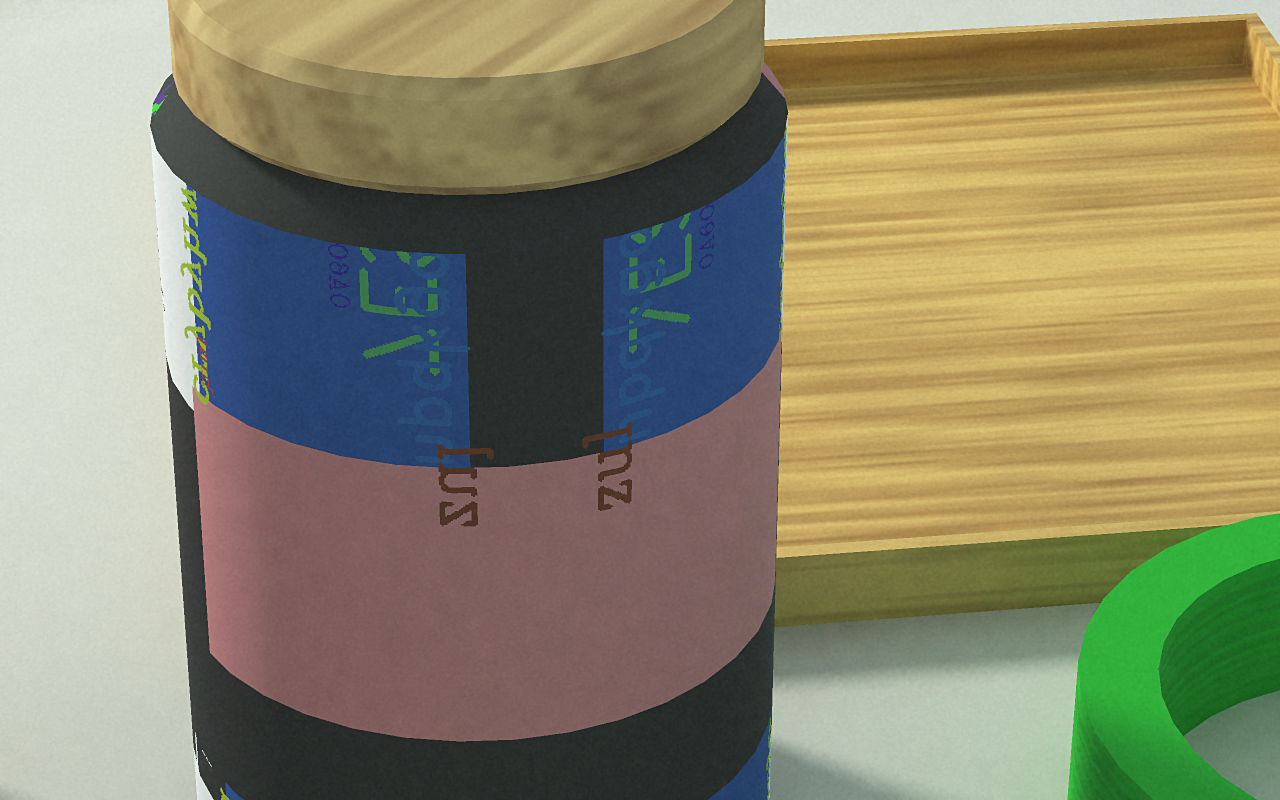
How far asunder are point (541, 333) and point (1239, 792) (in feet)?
0.392

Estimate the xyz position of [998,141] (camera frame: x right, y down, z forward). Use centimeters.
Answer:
(6.9, -5.0, 69.4)

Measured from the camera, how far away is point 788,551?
547 mm

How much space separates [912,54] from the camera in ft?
2.344

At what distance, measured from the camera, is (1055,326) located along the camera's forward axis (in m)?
0.629

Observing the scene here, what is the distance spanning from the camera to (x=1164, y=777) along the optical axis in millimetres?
477

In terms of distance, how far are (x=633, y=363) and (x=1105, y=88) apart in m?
0.304

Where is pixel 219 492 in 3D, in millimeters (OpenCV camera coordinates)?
(-53, 12, 451)

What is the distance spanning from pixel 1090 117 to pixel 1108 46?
0.076 feet

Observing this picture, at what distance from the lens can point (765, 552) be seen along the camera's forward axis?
471 mm

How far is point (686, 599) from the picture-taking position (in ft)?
1.491

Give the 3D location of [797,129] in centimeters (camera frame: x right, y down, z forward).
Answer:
(3.1, -5.2, 69.8)

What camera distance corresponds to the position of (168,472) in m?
0.591

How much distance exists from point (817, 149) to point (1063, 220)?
5.3 centimetres

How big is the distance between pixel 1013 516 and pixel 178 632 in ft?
0.438

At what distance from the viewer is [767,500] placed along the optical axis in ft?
1.533

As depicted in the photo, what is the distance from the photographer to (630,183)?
425 millimetres

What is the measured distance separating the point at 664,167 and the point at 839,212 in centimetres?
24.2

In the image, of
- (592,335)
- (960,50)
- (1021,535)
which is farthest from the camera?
(960,50)

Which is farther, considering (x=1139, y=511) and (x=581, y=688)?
(x=1139, y=511)

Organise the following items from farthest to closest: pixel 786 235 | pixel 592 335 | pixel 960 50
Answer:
pixel 960 50
pixel 786 235
pixel 592 335
